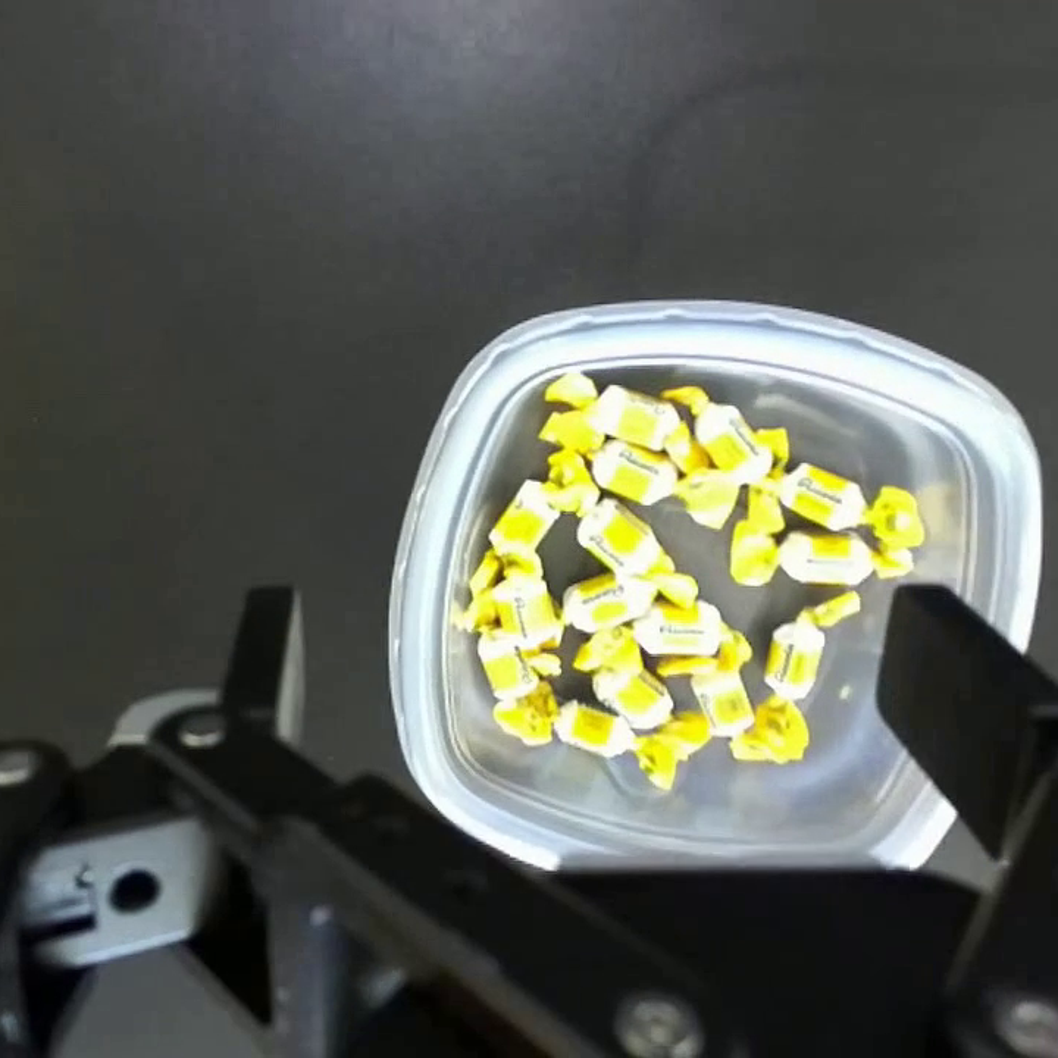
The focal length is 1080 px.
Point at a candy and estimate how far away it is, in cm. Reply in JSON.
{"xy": [637, 475], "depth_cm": 33.2}
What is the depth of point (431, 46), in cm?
32.6
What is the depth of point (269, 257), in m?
0.348
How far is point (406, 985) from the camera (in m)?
0.082
